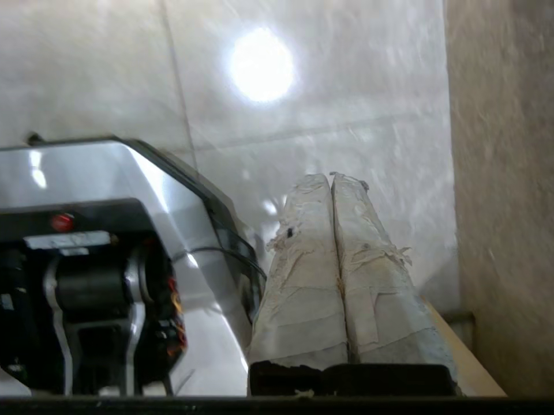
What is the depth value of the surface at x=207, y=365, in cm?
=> 66.3 centimeters
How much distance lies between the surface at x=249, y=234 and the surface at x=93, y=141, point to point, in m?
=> 0.374 meters
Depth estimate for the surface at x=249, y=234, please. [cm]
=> 82.7 centimeters
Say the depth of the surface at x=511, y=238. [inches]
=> 25.0 inches
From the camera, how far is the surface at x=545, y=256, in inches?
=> 21.7 inches
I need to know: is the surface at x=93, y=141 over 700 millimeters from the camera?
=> no
